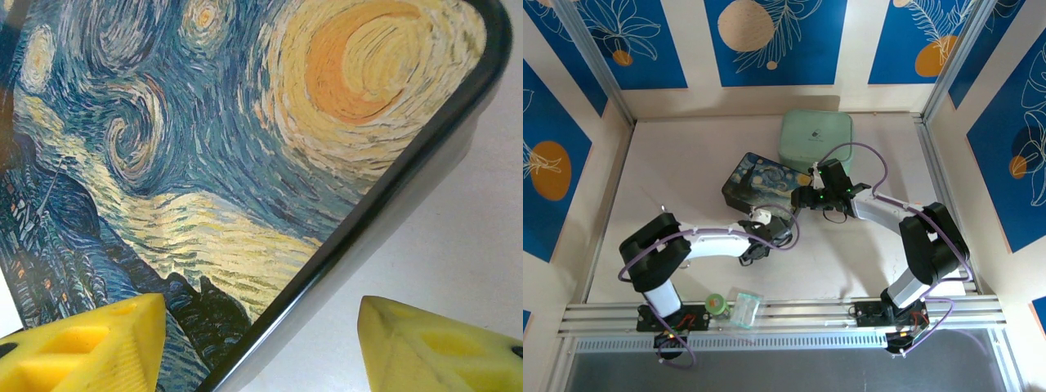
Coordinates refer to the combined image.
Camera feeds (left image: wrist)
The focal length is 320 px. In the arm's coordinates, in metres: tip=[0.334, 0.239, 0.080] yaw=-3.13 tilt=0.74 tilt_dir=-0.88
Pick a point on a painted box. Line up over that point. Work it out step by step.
Painted box: at (204, 163)
Where the gripper would land: (264, 310)
Gap right in the picture ≈ -0.011 m
Gap up in the picture ≈ 0.042 m
Picture right, in the arm's axes = (cos(yaw), sin(yaw)) = (cos(-3.13), sin(-3.13)) = (-1.000, -0.012)
Picture up, in the arm's axes = (-sin(yaw), cos(yaw)) = (0.012, -1.000)
Move = gap right · picture right + gap up · picture up = -0.011 · (-1.000, -0.012) + 0.042 · (0.012, -1.000) = (0.012, -0.042) m
Target = tip + move = (0.334, 0.239) + (0.012, -0.042) = (0.346, 0.197) m
Length of the move = √(0.012² + (-0.042)²) = 0.044 m
Lined up to begin with (within 0.02 m)? 0.044 ≥ 0.02, so no
